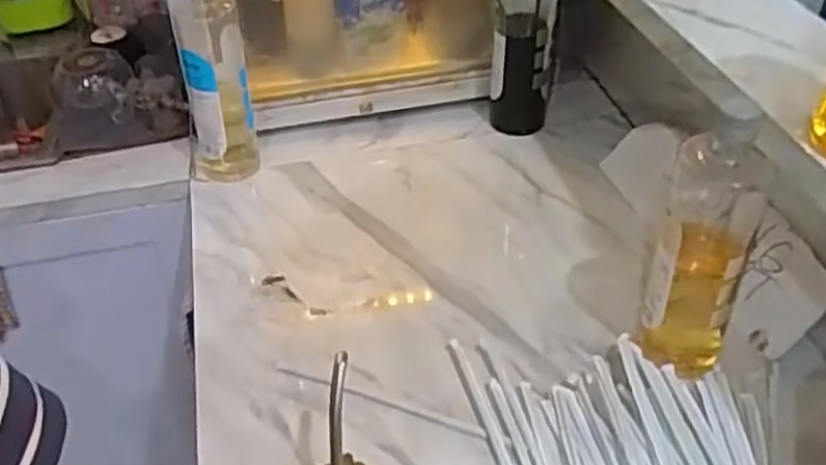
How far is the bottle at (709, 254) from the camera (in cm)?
65.3
